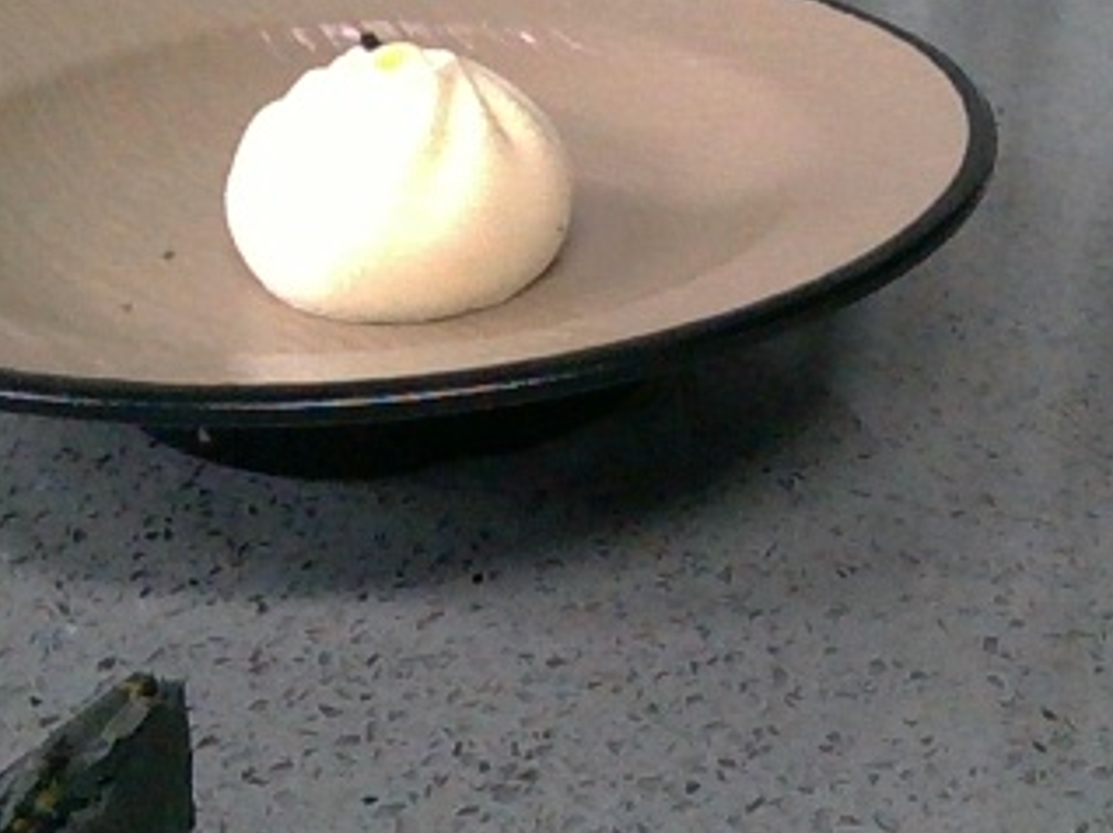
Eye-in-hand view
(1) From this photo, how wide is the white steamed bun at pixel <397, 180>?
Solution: 2.3 in
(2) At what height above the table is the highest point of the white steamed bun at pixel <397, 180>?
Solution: 2.4 in
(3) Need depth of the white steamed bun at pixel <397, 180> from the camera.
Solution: 8.6 in
